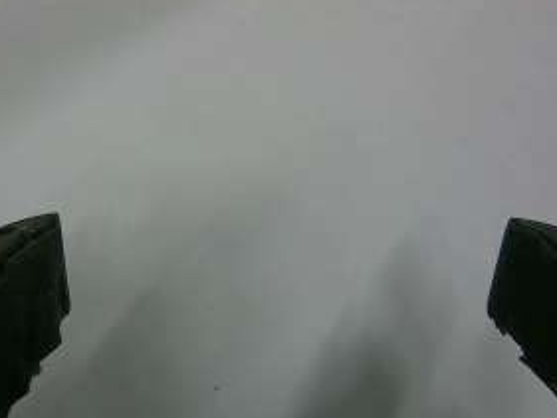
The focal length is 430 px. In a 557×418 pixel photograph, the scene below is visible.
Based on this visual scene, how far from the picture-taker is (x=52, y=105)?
0.136 metres

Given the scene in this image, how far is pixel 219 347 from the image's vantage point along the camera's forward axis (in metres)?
0.108

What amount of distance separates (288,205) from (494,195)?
0.072m

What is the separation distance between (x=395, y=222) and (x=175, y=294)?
0.071 meters

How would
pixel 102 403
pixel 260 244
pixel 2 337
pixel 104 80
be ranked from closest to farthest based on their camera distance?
pixel 2 337
pixel 102 403
pixel 260 244
pixel 104 80

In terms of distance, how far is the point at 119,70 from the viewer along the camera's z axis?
0.150 meters

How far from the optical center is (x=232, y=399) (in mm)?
102

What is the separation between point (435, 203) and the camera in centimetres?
14.5

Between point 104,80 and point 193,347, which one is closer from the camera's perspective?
point 193,347

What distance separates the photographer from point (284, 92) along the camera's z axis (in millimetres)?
158

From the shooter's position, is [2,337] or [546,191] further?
[546,191]

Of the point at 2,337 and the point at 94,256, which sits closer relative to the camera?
the point at 2,337

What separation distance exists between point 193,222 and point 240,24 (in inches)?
3.69

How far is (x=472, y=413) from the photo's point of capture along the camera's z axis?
0.370ft

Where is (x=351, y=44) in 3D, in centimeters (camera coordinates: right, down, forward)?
(2.9, -6.7, 17.9)

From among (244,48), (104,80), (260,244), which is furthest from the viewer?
(244,48)

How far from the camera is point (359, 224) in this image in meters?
0.135

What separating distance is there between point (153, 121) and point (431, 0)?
0.473ft

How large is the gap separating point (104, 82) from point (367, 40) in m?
0.107

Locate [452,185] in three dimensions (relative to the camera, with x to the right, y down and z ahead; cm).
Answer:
(5.8, -0.8, 15.0)

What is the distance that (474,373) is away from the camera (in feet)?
0.388

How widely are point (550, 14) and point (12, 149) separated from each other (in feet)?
0.779

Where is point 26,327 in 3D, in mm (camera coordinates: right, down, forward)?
(-43, 20, 68)
